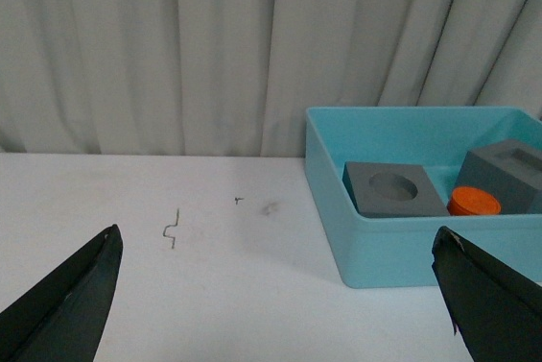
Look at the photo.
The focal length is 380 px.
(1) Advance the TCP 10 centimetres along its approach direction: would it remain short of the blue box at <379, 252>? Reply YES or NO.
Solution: YES
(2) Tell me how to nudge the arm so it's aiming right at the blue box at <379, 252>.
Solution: right 12.7 centimetres / down 19.3 centimetres
